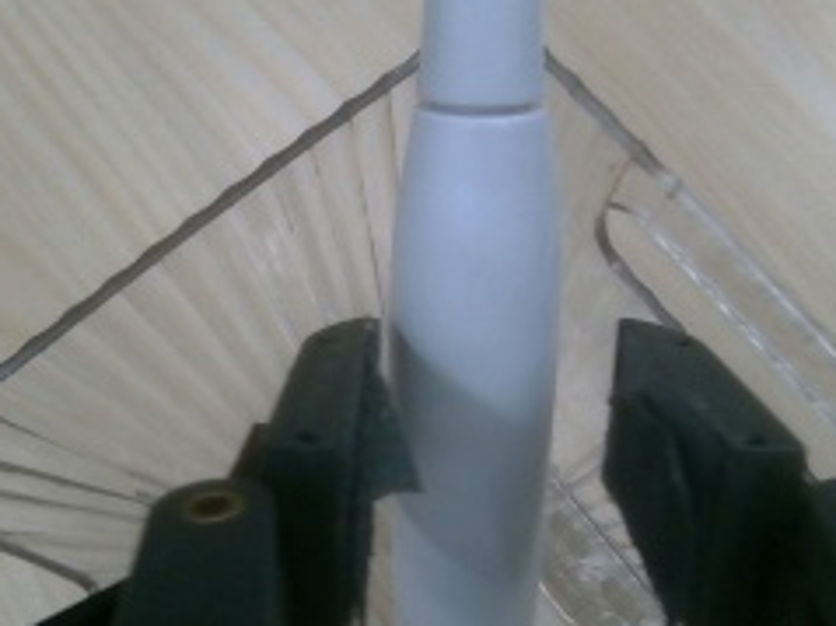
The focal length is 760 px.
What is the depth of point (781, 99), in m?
0.231
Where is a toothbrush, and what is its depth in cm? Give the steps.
Position in the image: (473, 267)
Edges: (393, 328), (554, 328)
Apparent span = 554 - 393 = 161 px
Actual span ≈ 1.8 cm
Distance from the camera = focal length × actual span / apparent span = 760 × 1.8 / 161 = 8.5 cm
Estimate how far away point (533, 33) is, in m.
0.074
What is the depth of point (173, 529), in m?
0.064
